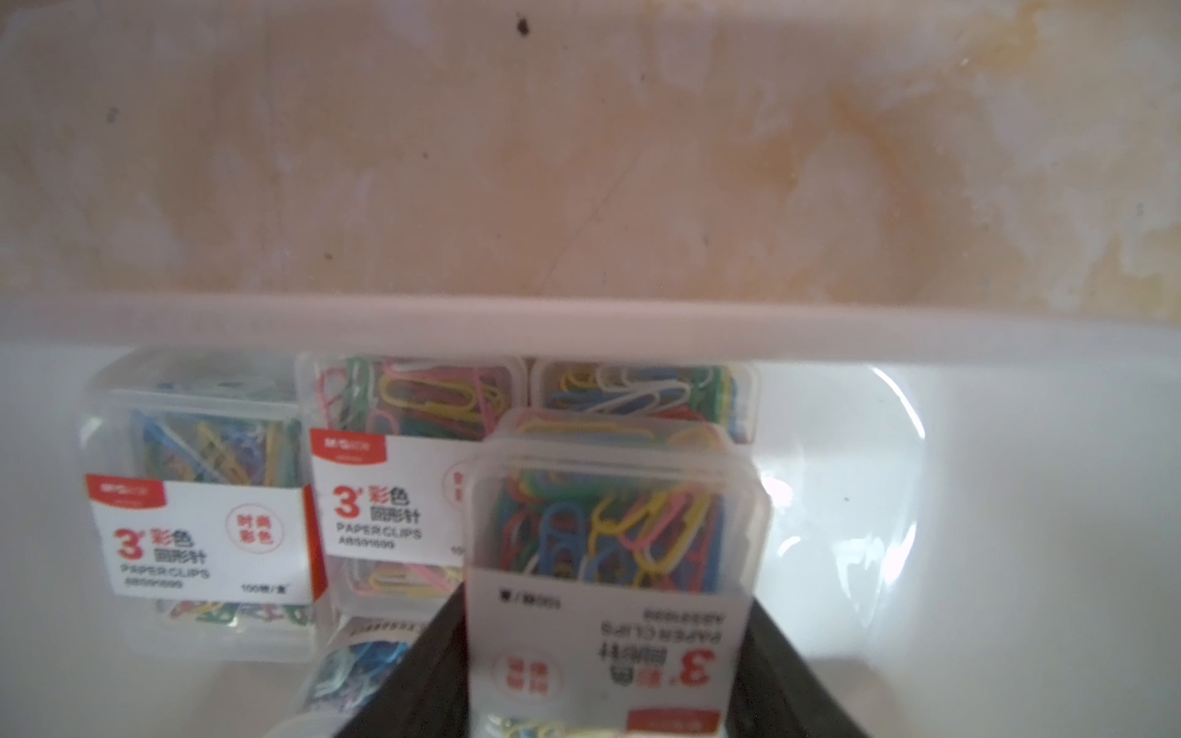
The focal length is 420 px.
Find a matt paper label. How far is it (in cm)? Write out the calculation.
Pixel: (584, 654)
Opposite edges: (469, 641), (735, 670)
Span in the image = √((735 - 469)² + (670 - 641)²) = 268 px
Actual span ≈ 4.8 cm
Depth = focal length · actual span / span in the image = 420 · 4.8 / 268 = 7.5 cm
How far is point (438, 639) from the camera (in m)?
0.07
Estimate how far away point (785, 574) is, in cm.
12.6
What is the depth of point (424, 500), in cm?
9.6
